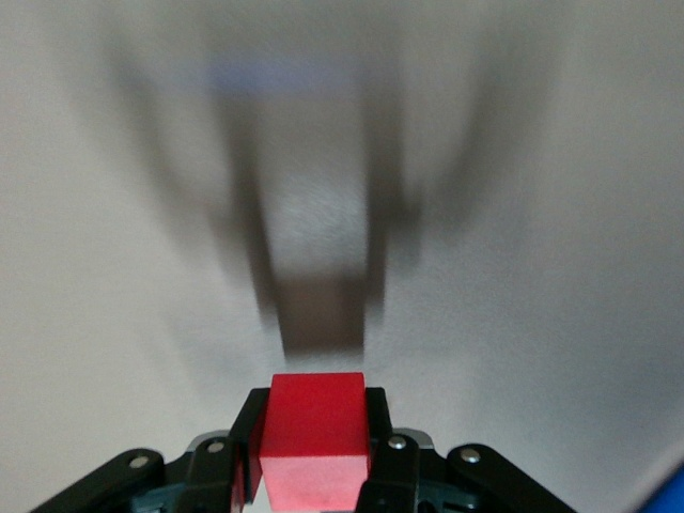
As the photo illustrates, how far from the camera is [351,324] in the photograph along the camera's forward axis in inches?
7.16

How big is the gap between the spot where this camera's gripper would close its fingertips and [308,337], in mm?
33

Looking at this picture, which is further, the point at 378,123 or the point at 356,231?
the point at 356,231

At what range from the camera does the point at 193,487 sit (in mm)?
92

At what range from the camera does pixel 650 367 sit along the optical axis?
0.686 feet

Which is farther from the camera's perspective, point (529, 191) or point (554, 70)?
point (529, 191)

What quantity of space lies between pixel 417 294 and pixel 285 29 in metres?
0.110

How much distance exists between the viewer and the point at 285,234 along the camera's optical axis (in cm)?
15.4

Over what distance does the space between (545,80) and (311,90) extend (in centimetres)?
7.2

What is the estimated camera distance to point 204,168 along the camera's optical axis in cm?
13.8

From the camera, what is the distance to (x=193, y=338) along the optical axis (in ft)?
0.601

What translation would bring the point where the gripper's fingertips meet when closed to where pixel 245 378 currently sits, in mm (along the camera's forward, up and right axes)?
(36, 1, -37)

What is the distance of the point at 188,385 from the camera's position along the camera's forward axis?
201mm

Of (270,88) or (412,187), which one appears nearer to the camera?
(270,88)

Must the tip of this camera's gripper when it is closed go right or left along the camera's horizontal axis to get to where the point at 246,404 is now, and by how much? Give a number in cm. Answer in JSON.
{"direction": "left", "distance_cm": 2.4}

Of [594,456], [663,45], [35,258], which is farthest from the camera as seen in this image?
[594,456]

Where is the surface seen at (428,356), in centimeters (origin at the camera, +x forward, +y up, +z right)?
(19.7, -4.7, 4.0)

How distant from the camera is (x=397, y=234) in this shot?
15.6cm

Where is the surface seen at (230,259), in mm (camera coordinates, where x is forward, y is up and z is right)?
(159, 0, -44)

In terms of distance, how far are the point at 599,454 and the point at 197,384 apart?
0.246 metres

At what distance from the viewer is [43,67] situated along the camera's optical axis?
0.388 feet

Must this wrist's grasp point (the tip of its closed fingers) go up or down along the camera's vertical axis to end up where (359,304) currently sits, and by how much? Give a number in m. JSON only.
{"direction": "up", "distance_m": 0.040}

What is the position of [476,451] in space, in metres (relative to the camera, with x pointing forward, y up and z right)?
(0.108, -0.051, 0.034)

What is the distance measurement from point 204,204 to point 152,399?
0.118m

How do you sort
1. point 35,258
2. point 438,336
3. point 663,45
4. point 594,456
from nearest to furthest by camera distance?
point 663,45, point 35,258, point 438,336, point 594,456

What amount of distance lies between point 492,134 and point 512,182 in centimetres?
2.1

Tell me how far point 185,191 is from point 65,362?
11.2 cm
